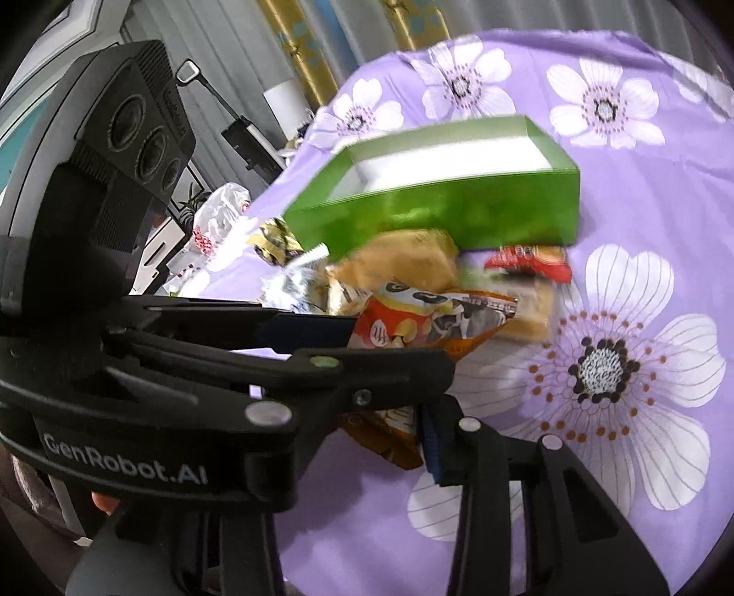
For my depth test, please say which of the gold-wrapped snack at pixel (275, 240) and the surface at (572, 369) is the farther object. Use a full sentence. As for the gold-wrapped snack at pixel (275, 240) and the surface at (572, 369), the farther away is the gold-wrapped snack at pixel (275, 240).
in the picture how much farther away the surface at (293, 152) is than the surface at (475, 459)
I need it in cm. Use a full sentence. The depth gap between the surface at (475, 459) and the farther surface at (293, 152) is 62.5 centimetres.
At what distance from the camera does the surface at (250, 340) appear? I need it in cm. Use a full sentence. From the viewpoint of this photo, the surface at (250, 340) is 11.1 centimetres away.
